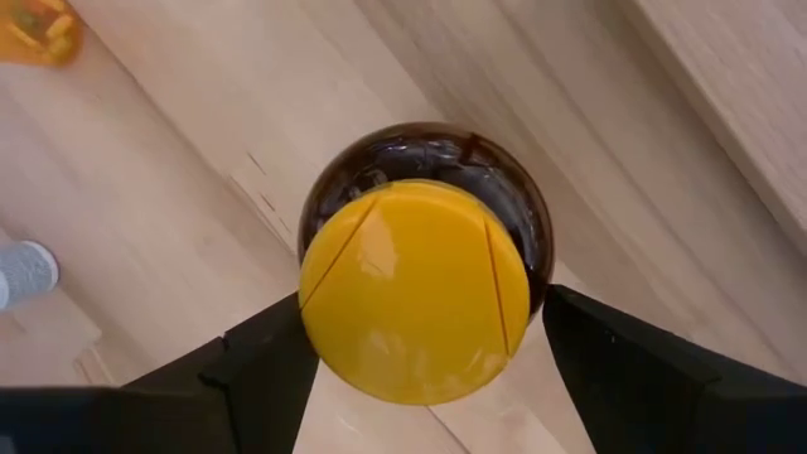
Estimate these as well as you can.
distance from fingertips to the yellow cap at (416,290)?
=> 3.2 centimetres
